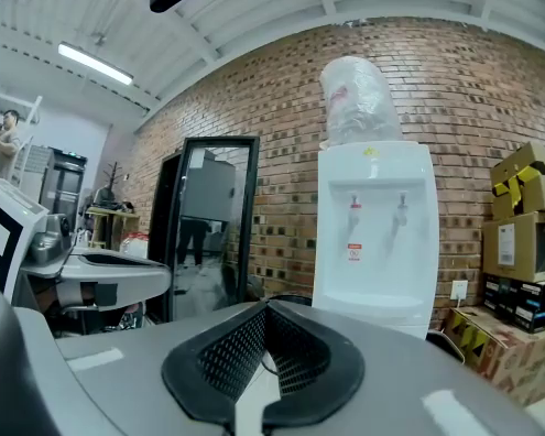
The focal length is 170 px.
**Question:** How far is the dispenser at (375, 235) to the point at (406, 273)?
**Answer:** Best guess: 122 mm.

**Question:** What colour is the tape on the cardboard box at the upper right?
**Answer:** The tape is yellow and black.

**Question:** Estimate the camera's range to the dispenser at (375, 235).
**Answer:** Looks like 376 mm.

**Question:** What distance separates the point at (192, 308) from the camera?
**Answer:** The point at (192, 308) sits about 652 mm away.

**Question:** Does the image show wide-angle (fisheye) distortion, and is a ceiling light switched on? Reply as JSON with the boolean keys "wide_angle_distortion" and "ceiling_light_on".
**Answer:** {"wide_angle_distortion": true, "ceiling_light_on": true}

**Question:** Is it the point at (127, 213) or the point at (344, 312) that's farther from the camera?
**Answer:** The farther one is the point at (127, 213).

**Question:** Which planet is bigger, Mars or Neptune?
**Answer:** Neptune is bigger than Mars.

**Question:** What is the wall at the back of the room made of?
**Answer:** Exposed brick

